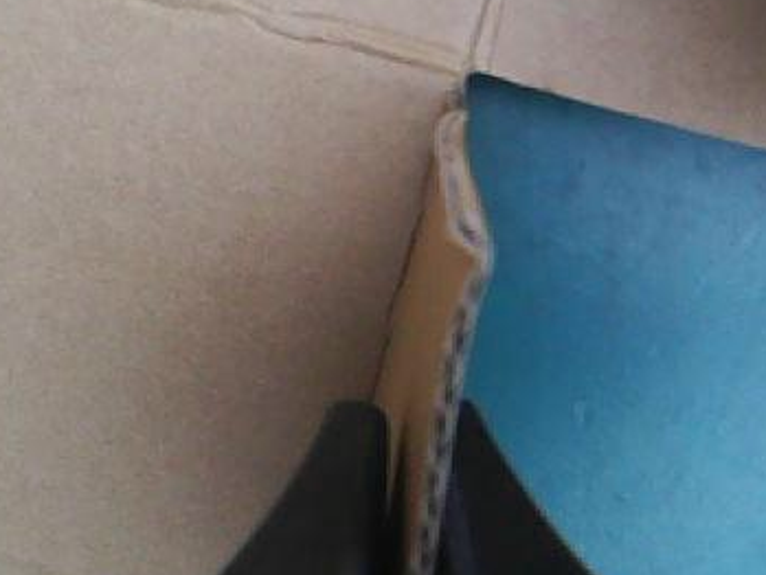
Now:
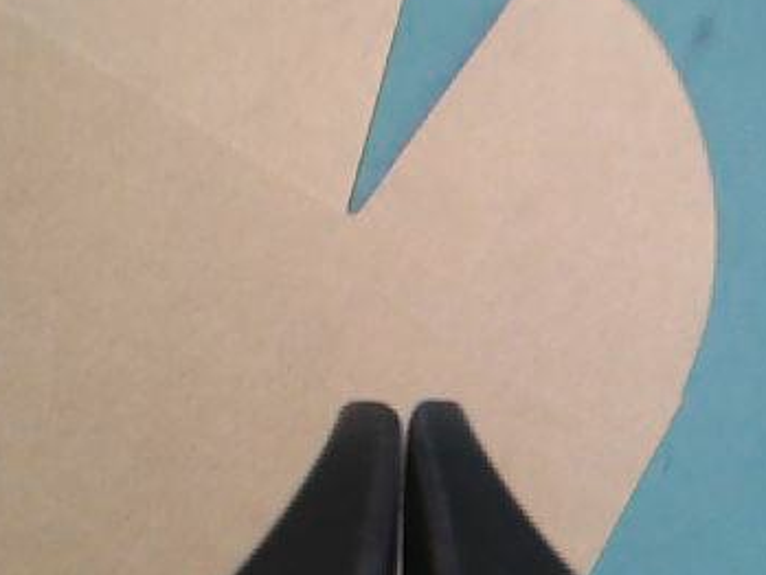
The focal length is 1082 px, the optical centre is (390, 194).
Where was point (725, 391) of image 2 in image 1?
out of view
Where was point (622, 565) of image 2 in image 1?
out of view
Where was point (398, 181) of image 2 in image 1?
out of view
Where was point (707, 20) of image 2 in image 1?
out of view
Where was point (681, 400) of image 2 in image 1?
out of view
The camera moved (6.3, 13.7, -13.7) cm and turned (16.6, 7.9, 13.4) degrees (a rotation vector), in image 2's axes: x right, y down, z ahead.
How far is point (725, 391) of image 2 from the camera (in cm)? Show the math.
Same point in image 1: out of view, so can't triangulate
Estimated depth ≈ 28.9 cm
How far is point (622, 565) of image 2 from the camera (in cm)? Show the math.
Same point in image 1: out of view, so can't triangulate
Estimated depth ≈ 27.8 cm
